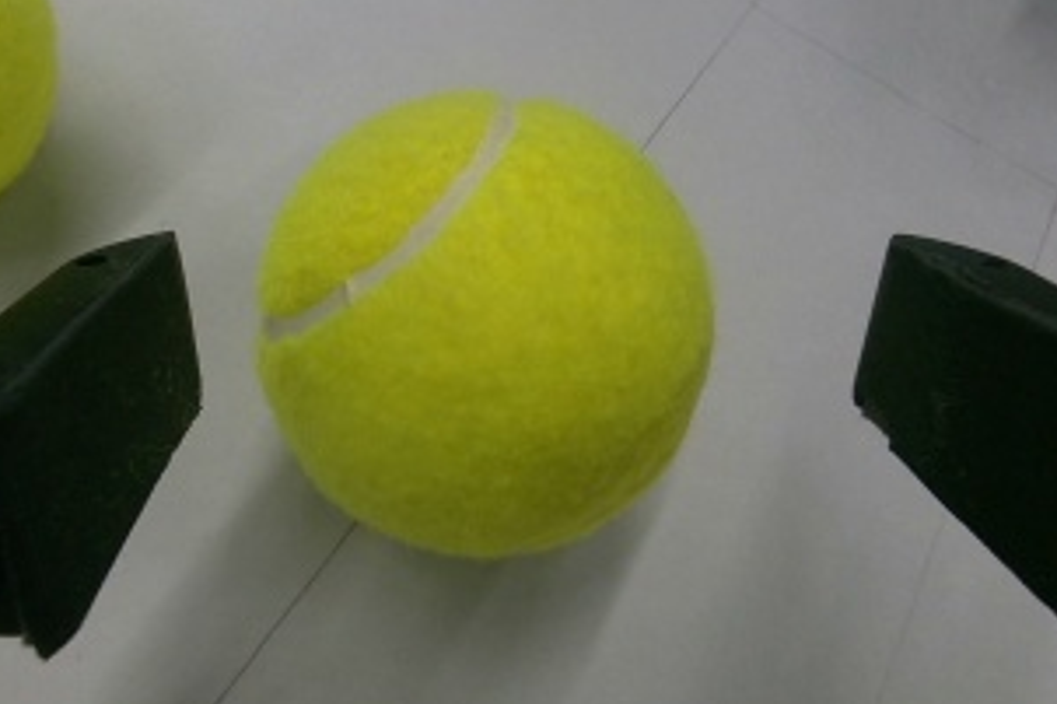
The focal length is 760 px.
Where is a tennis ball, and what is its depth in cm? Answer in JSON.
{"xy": [488, 285], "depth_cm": 8.3}
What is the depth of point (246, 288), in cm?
14.6
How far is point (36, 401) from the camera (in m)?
0.066
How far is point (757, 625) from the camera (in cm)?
13.4
